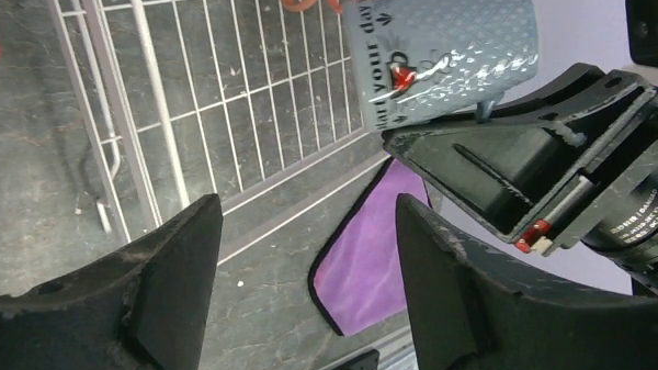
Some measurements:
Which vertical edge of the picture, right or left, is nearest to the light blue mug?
Right
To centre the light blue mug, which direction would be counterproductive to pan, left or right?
Left
